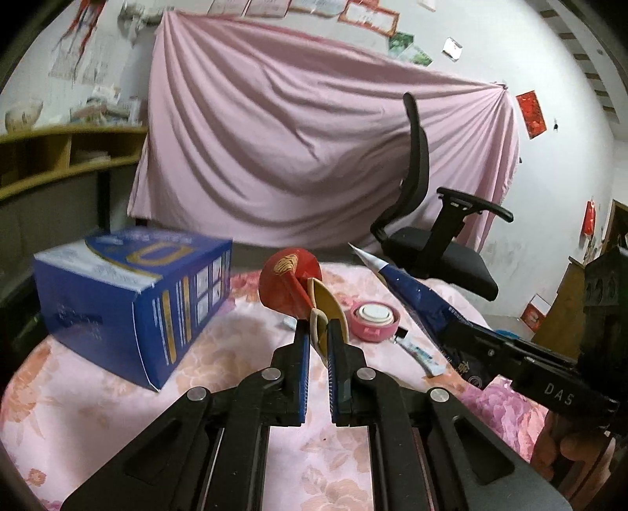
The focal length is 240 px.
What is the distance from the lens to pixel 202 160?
2.815 ft

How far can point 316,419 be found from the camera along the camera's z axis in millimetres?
143

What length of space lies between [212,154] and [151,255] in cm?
88.1

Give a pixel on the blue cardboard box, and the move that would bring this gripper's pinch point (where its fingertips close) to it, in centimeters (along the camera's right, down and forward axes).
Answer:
(130, 303), offset (-9.7, -1.5, -3.2)

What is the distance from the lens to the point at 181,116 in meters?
0.757

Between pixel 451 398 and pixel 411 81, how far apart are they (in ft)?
4.041

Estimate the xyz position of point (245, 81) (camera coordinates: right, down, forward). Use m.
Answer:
(-0.284, -0.756, 0.750)

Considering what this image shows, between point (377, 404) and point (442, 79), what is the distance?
1355mm

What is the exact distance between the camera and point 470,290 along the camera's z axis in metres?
0.610

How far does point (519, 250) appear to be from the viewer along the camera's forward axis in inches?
52.03

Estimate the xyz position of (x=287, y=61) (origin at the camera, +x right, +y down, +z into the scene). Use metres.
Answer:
(-0.116, -0.853, 0.738)

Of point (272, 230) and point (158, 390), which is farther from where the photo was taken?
point (272, 230)

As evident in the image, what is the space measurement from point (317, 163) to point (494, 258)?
134.2 cm

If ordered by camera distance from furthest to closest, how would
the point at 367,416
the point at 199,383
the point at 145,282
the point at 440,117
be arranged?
the point at 440,117, the point at 199,383, the point at 145,282, the point at 367,416

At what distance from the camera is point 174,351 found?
0.463 ft

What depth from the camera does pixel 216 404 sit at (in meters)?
0.066

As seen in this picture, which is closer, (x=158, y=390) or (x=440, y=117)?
(x=158, y=390)

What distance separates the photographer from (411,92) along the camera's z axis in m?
0.841
